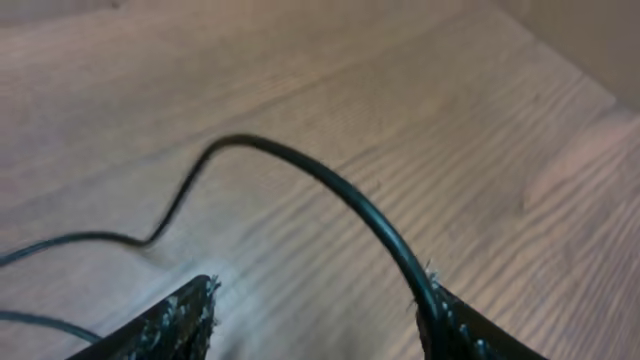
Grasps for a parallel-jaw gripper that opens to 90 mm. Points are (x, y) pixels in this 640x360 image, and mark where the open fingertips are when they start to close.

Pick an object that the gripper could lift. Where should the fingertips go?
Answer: [[168, 148], [257, 164]]

